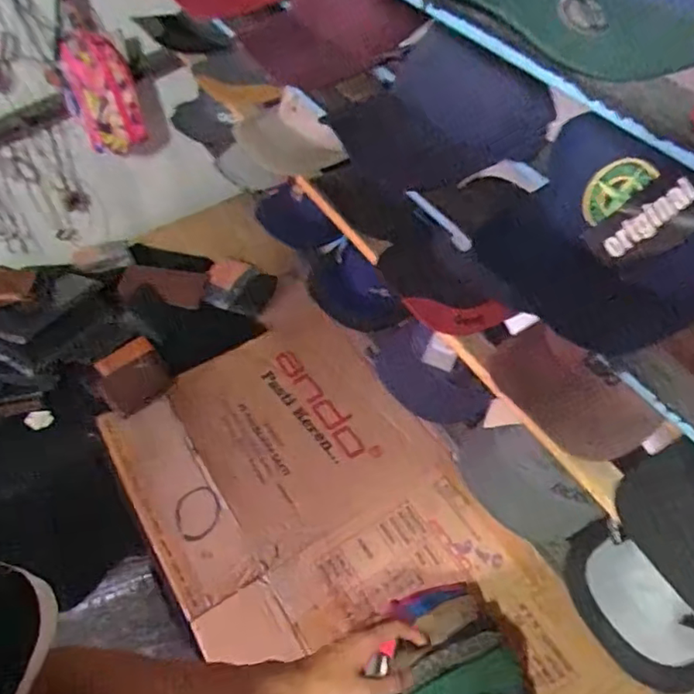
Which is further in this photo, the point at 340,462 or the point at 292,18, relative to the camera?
the point at 340,462

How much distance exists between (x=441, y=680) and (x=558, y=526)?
0.23m

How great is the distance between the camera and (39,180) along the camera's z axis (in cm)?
121.3

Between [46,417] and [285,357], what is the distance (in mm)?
474

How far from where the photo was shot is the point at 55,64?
1.06m

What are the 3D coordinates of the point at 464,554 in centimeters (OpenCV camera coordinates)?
(18.5, 32.7, 92.3)

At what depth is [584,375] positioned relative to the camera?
0.57m

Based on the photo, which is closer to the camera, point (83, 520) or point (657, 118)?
point (657, 118)

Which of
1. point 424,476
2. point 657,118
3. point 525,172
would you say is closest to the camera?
point 657,118

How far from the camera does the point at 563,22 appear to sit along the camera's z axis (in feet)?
1.03

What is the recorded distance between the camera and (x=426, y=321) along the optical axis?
66.2 cm

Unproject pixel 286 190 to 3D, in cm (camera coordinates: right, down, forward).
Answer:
(-11.0, -28.3, 105.6)

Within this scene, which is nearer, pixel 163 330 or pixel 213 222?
pixel 163 330

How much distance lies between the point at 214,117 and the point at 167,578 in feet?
2.89

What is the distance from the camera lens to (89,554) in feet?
4.92

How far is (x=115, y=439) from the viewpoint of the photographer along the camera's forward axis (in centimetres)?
108.6

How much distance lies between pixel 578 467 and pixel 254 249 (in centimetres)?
105.2

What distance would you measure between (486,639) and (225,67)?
100.5cm

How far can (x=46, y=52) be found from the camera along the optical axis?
3.465 ft

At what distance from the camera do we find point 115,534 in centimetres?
150.2

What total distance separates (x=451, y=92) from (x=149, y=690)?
620 mm

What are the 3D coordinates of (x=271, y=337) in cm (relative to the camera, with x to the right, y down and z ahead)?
(-15.9, -2.0, 123.2)

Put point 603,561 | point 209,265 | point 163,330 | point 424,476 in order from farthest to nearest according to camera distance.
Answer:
point 209,265
point 163,330
point 424,476
point 603,561
